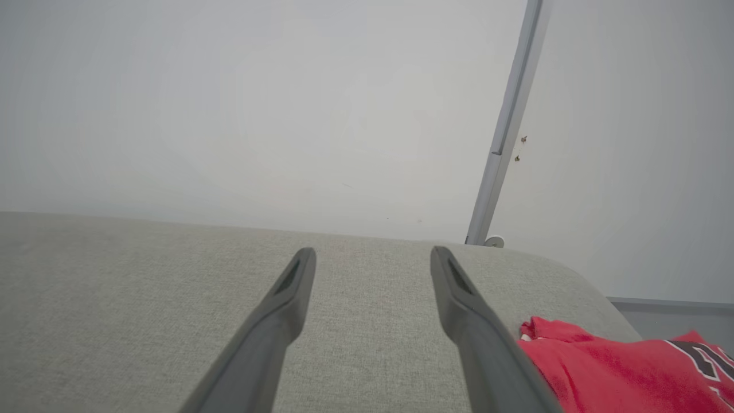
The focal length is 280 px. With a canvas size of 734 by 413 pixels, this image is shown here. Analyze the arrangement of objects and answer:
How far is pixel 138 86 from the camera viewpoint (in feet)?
1.503

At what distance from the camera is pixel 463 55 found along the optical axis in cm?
44.1

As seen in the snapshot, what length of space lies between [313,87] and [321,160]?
0.414ft

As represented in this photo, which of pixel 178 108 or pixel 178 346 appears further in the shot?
pixel 178 108

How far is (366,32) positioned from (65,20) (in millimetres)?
470

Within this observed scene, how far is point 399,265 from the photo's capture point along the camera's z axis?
34.8 cm

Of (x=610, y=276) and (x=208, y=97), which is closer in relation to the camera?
(x=208, y=97)

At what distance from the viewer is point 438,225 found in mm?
583

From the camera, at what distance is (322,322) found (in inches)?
10.18

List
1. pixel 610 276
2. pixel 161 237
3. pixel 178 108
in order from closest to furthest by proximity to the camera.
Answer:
pixel 161 237 → pixel 178 108 → pixel 610 276

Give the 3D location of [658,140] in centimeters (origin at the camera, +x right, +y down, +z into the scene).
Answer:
(57.2, -13.0, 53.4)

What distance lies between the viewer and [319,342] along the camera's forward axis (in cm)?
24.0

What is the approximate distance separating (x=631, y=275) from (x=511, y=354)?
0.883 meters

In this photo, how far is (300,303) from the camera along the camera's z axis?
90 mm

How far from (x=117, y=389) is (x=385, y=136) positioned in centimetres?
45.1

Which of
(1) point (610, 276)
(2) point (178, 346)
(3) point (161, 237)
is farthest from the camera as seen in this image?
(1) point (610, 276)

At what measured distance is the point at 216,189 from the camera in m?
0.546

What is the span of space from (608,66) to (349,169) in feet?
1.602

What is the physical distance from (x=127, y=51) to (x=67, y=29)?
0.096m

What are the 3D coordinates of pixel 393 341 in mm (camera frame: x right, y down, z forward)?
(23, 118, 248)

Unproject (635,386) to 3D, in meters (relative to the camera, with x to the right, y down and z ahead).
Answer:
(0.193, 0.130, 0.193)

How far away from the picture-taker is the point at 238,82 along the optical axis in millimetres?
457
